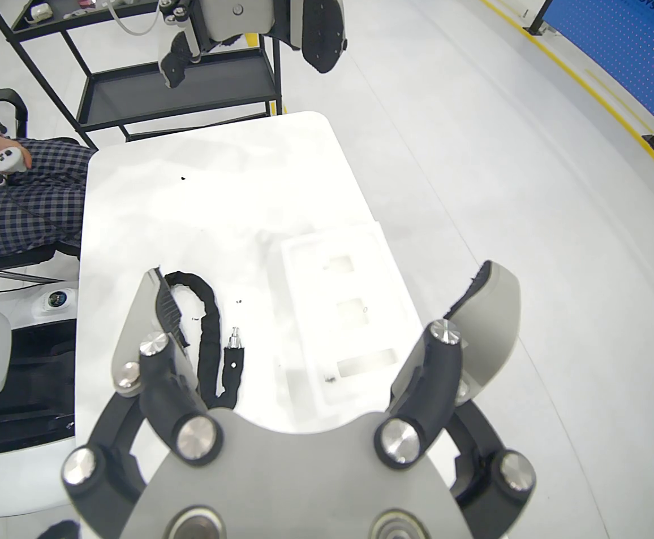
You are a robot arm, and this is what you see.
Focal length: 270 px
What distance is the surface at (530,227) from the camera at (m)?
Its depth is about 1.29m.
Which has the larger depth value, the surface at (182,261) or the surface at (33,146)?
The surface at (33,146) is the farther one.
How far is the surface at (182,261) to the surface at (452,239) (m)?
Just about 1.12m.
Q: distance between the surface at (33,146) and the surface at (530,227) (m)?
It's about 1.89m.
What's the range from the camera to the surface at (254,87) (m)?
I'd say 0.97m.
